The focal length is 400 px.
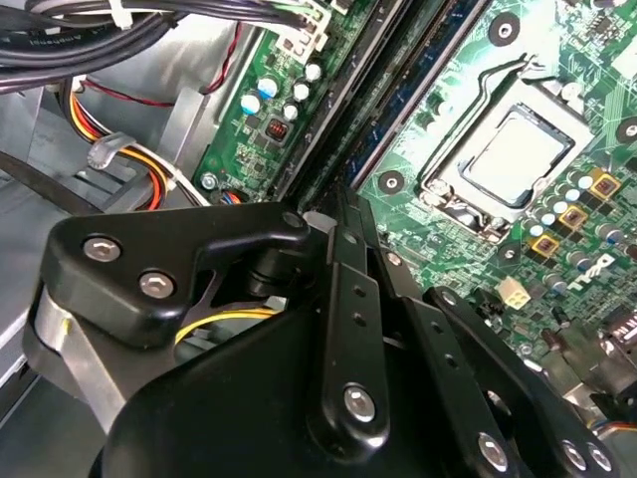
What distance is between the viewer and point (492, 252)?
20.4 centimetres

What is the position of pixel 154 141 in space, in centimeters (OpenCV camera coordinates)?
(-7.9, -4.6, 19.1)

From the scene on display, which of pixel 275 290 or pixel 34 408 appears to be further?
pixel 34 408

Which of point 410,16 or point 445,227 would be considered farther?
point 445,227

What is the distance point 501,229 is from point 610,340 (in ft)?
0.35

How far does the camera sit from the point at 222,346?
0.07m

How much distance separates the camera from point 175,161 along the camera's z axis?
0.19 m

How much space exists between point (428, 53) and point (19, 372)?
0.630 ft

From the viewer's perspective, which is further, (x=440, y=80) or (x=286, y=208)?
(x=440, y=80)

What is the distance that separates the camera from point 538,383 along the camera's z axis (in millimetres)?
100

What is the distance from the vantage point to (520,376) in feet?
0.32

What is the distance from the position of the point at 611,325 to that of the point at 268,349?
0.23 metres

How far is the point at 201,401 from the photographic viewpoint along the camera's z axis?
0.196 ft

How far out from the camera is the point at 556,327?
22.9 centimetres

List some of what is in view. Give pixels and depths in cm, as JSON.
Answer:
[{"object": "CPU socket", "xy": [518, 150], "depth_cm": 17.2}]

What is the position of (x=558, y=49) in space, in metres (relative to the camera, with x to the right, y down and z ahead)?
(0.097, -0.075, 0.156)

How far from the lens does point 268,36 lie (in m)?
0.15

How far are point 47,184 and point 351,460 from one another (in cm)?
11.6
